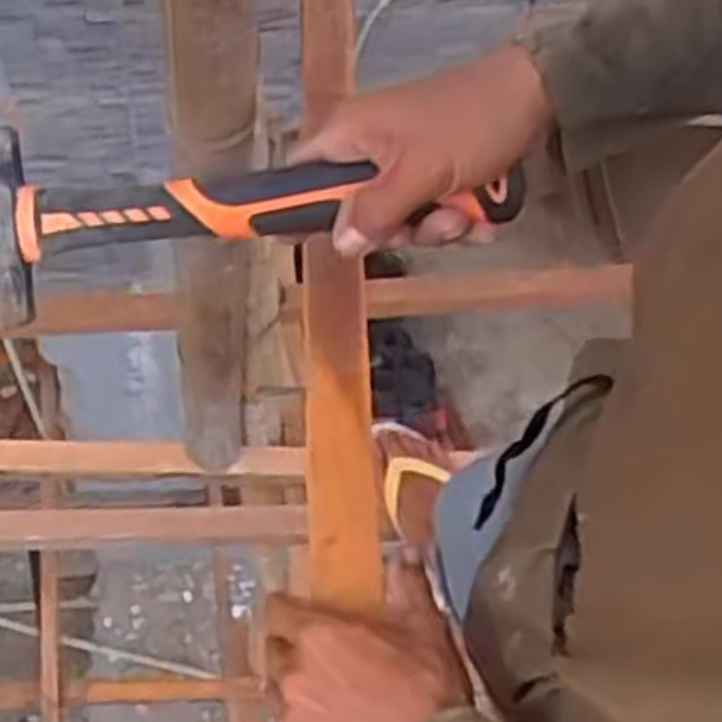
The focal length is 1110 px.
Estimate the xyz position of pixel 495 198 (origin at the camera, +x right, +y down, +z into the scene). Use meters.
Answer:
(0.063, -0.079, 0.544)

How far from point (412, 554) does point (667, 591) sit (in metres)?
0.293

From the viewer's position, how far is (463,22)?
1.767m

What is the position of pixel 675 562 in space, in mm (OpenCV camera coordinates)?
(92, 58, 364)

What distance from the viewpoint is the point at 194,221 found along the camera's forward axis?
55.1 cm

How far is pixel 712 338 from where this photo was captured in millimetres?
361

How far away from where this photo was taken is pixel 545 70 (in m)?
0.519

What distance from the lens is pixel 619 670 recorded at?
0.405m

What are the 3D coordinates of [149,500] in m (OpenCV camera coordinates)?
(-0.298, 0.192, 1.566)

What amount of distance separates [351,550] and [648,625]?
0.918 feet

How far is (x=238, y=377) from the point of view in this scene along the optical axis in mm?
1384

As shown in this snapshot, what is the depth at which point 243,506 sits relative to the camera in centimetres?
157.7

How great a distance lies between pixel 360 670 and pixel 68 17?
1.443 metres

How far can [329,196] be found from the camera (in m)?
0.540

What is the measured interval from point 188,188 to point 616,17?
0.215m

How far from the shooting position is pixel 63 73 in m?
1.867
